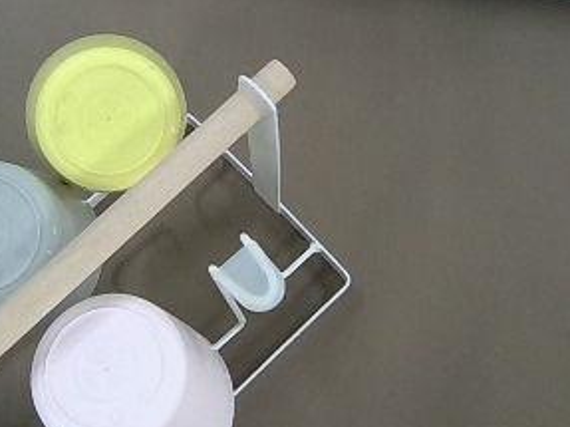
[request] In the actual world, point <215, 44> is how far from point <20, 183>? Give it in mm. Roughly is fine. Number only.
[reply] 213
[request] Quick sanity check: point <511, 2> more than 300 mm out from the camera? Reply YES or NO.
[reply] YES
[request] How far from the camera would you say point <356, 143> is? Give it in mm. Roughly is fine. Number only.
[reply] 521
